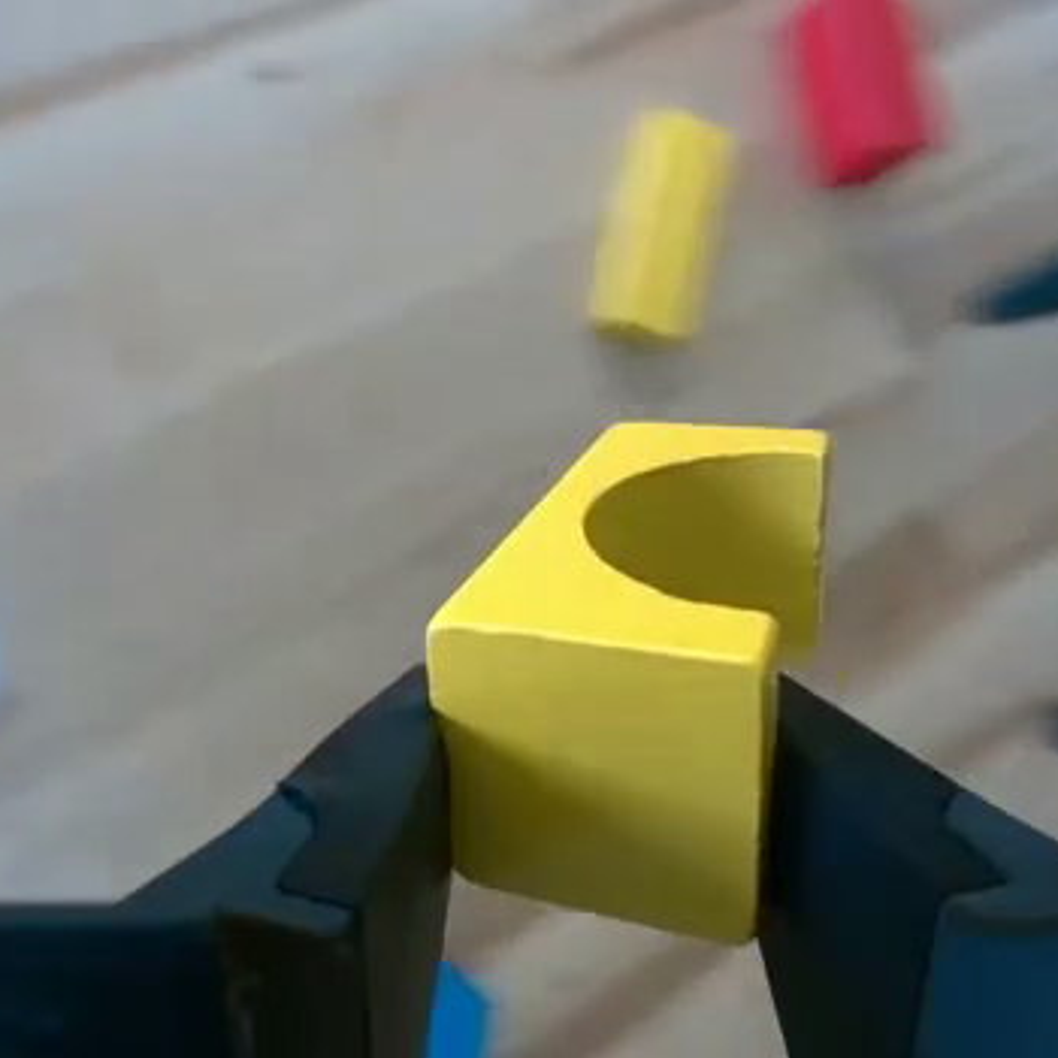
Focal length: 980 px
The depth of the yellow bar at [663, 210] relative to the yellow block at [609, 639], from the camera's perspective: farther.
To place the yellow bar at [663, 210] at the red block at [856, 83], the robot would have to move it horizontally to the right in the image.
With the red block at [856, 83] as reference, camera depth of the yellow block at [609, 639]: closer.
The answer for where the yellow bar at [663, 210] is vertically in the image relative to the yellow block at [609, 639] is up.
